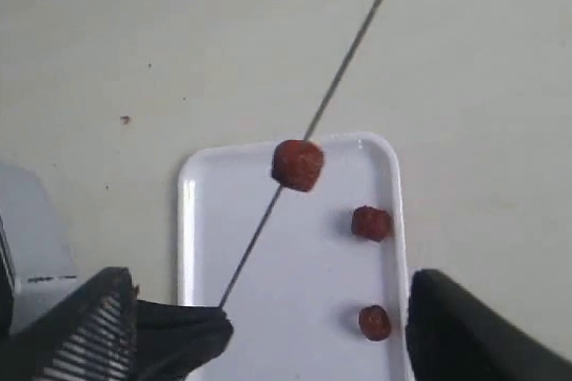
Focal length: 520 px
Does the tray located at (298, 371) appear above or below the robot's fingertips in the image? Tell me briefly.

In the image, the tray located at (298, 371) is below the robot's fingertips.

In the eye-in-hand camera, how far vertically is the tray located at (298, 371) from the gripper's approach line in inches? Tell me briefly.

8.8 in down in the tool frame.

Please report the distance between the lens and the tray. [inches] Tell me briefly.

About 16.1 in.

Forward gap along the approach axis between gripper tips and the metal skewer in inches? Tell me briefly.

Still 12.3 in.

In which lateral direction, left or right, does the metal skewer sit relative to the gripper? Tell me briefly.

Right.

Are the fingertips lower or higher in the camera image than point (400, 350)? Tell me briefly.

The fingertips are higher in the camera image.

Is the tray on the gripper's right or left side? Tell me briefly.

Right, I think.

